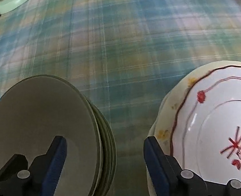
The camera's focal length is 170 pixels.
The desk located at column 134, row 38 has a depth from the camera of 266 millimetres.
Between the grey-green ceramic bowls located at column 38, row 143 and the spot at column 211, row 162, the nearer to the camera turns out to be the grey-green ceramic bowls located at column 38, row 143.
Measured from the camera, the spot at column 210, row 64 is 184 millimetres away.
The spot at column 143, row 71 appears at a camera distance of 240 millimetres.
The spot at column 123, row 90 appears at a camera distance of 233 millimetres.
